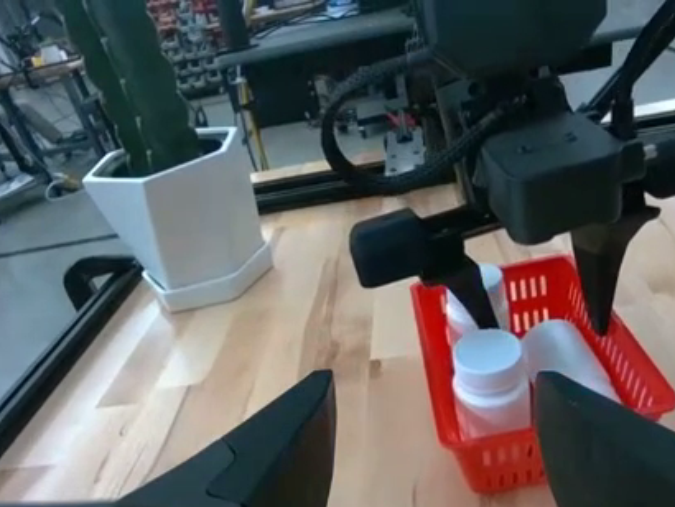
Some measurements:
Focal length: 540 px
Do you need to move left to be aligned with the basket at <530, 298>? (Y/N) N
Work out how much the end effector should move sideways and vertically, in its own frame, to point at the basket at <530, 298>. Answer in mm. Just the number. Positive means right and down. [93, 76]
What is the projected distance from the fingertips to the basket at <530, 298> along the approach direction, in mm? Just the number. 270
